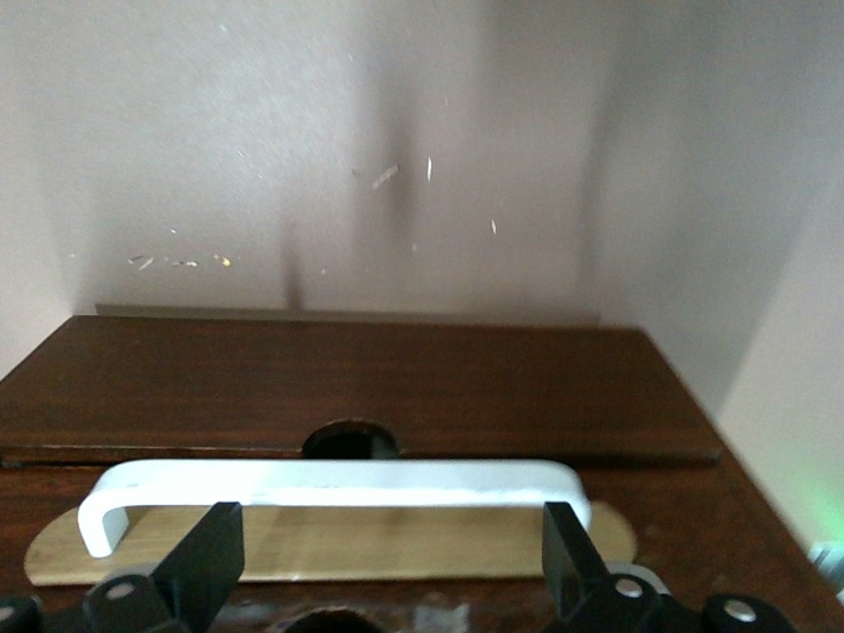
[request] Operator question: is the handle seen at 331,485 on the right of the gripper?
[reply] No.
